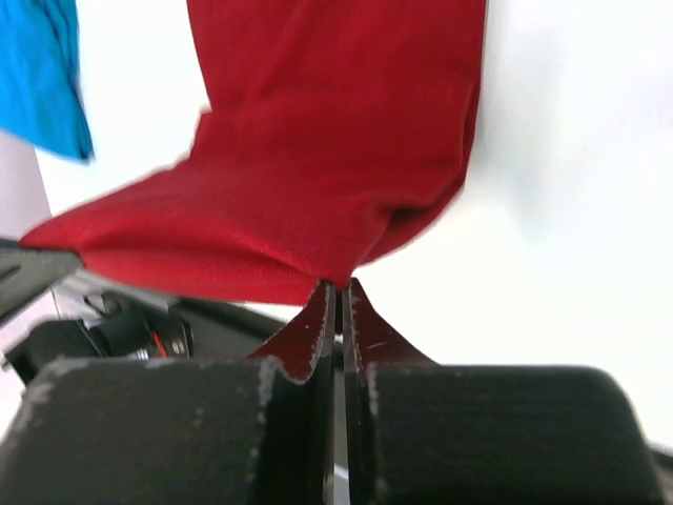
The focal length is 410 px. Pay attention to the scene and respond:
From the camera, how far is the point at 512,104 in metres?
0.26

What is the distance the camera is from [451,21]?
0.840 feet

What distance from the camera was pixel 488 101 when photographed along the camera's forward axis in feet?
0.86

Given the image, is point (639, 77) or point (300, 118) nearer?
point (639, 77)

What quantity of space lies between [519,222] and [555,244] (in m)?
0.03

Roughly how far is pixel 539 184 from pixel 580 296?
78mm

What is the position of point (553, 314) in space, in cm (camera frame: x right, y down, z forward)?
(15.1, 3.9, 27.5)

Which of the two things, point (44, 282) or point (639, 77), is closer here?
point (639, 77)

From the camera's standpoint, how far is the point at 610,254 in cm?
24.7

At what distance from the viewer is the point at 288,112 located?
1.118ft

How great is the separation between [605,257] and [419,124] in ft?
0.49

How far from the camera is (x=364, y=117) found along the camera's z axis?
306 mm

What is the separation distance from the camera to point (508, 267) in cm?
28.4

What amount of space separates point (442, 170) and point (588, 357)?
0.16 m

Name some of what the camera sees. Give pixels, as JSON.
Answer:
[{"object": "red fabric", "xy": [315, 200]}]

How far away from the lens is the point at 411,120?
28.6 centimetres

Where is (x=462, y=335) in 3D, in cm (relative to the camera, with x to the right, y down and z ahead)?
(10.0, 6.1, 31.6)
